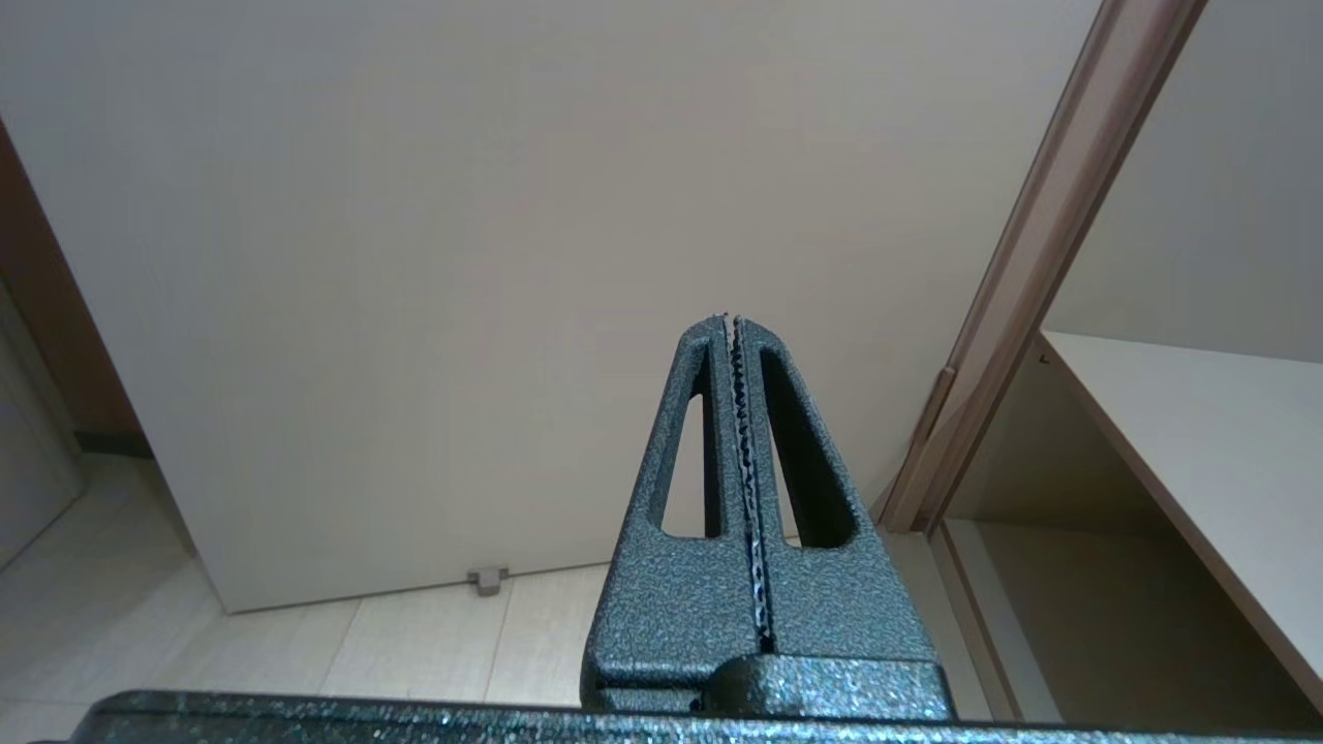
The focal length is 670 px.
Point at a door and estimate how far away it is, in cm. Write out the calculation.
Pixel: (466, 257)
Edge pixels: (88, 305), (968, 305)
Size in the image = 968 - 88 = 880 px
Actual size ~ 88.7 cm
Depth = focal length * actual size / size in the image = 670 * 88.7 / 880 = 67.5 cm
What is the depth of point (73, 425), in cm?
101.9
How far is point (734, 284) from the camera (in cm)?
70.0
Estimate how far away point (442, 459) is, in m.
0.76
